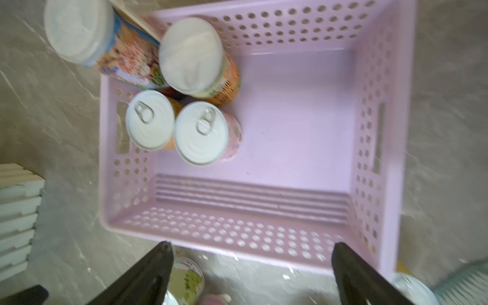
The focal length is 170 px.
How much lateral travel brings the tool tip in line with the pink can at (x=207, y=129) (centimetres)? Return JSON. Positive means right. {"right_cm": -5.3}
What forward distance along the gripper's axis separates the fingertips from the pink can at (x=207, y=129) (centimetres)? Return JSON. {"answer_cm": 14.2}
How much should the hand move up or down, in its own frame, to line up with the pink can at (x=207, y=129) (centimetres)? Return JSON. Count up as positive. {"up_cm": 1.6}
